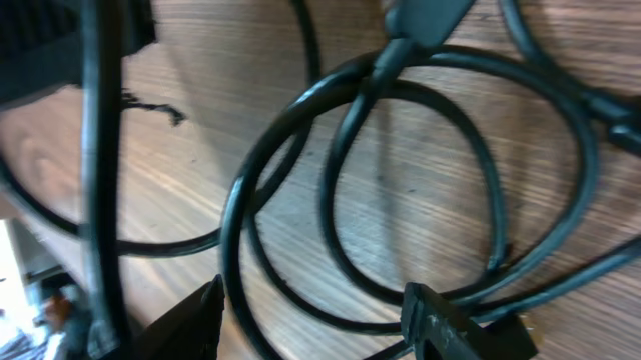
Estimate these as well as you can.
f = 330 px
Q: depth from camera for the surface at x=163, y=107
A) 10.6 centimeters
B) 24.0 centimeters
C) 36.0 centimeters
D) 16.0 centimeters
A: B)
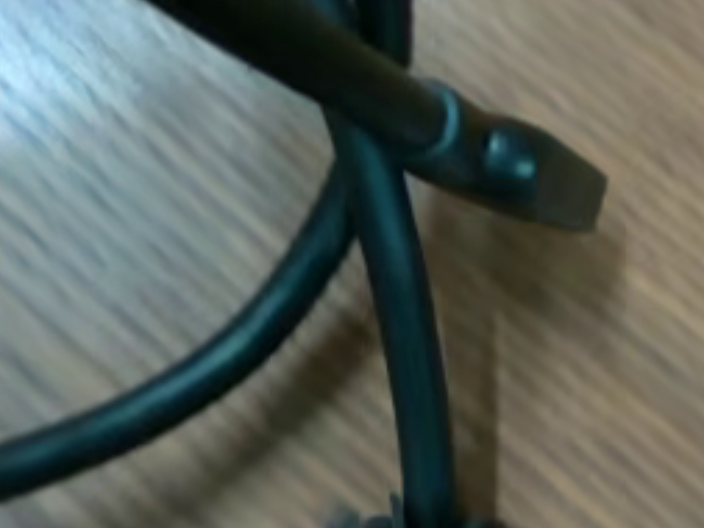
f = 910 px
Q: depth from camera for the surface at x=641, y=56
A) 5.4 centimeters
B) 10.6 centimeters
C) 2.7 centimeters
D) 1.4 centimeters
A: B)
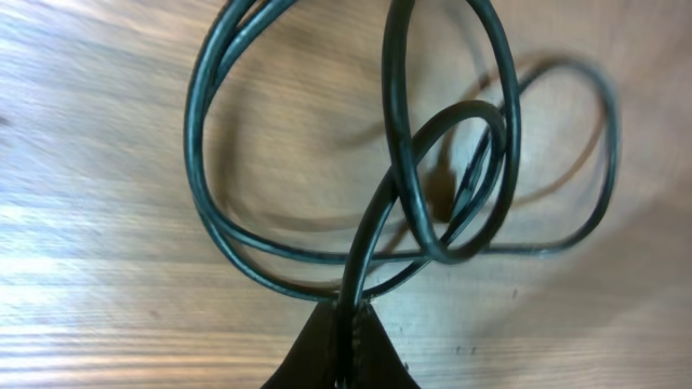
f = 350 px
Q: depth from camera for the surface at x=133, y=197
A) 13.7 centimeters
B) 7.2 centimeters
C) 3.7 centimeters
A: A)
